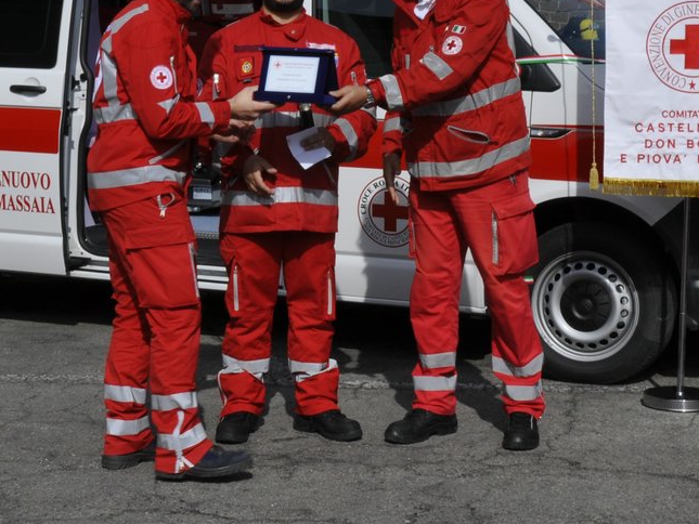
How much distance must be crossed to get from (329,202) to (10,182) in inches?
97.1

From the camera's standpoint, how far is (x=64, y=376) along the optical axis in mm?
7648

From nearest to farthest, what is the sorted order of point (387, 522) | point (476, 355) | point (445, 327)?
1. point (387, 522)
2. point (445, 327)
3. point (476, 355)

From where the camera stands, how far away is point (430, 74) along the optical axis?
6.18 m

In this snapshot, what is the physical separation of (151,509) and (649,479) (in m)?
1.76

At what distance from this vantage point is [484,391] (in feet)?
24.1

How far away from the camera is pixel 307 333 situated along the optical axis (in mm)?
6490

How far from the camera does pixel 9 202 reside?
8269 mm

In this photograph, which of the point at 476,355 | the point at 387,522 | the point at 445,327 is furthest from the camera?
the point at 476,355

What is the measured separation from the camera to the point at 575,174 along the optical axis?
23.5ft

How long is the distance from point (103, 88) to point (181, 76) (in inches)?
11.0

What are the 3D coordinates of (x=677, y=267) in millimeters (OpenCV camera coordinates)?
(1404, 25, 7211)

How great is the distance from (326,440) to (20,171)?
8.30ft

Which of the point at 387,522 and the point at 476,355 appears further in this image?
the point at 476,355

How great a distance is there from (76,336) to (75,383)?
1.12 meters

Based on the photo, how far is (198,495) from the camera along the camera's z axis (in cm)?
577

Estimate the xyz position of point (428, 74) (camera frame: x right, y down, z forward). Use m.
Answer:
(0.29, -0.69, 6.18)

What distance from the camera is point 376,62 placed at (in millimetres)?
7403

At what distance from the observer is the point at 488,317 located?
8.46m

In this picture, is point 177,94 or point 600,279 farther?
point 600,279

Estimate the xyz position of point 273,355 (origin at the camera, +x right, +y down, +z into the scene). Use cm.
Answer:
(-37, 46, 826)

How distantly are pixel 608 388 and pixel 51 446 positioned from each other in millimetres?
2452

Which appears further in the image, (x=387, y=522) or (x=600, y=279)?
(x=600, y=279)
